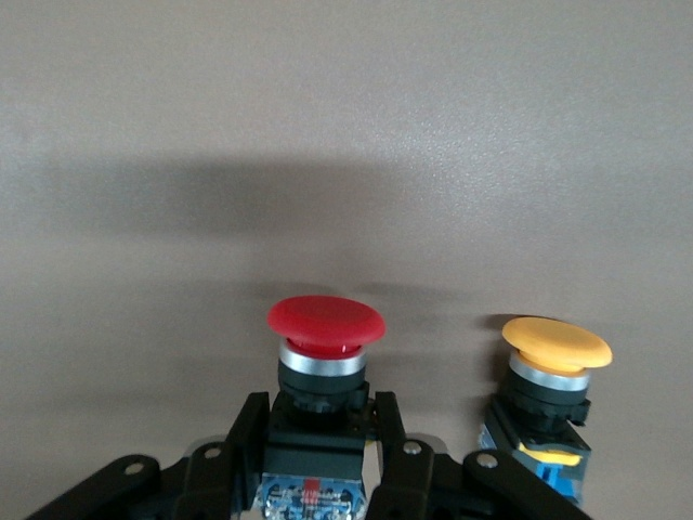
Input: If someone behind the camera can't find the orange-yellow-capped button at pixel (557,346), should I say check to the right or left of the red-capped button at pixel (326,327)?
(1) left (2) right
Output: 2
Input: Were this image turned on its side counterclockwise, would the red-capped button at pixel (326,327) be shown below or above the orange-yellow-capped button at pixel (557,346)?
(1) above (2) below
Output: 2
